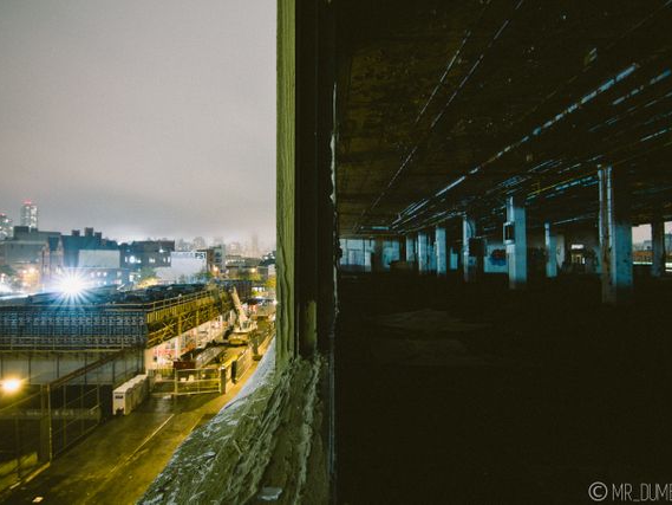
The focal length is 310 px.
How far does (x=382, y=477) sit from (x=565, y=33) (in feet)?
19.2

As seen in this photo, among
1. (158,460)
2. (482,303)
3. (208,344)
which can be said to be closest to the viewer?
(158,460)

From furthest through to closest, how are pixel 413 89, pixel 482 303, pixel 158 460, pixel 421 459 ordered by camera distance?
pixel 482 303 > pixel 158 460 > pixel 413 89 > pixel 421 459

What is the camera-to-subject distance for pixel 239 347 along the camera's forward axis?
17690 mm

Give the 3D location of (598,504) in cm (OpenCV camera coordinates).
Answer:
(170, 164, 202)

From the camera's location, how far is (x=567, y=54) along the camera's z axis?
4.82 m

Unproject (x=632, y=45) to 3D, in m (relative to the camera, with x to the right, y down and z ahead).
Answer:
(4.38, -3.06, 4.60)

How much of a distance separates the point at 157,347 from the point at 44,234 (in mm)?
82824

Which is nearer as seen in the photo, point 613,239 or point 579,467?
point 579,467

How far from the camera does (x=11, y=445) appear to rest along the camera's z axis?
979 cm

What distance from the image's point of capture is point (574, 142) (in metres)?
7.96

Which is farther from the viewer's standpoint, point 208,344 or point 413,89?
point 208,344

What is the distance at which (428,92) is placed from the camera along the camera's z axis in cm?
576

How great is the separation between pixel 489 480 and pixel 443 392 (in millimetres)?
1414

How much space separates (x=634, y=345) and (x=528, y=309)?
13.8 feet

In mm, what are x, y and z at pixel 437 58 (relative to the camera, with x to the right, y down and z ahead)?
(1560, -2984, 4756)

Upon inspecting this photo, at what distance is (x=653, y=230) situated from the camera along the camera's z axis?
22.3 metres

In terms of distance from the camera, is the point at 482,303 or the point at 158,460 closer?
the point at 158,460

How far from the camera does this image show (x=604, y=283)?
10.4 metres

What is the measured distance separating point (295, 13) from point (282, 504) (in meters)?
1.76

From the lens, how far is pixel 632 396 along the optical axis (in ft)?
11.1

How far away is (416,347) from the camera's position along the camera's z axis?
18.0 feet

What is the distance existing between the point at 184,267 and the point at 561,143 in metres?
64.2
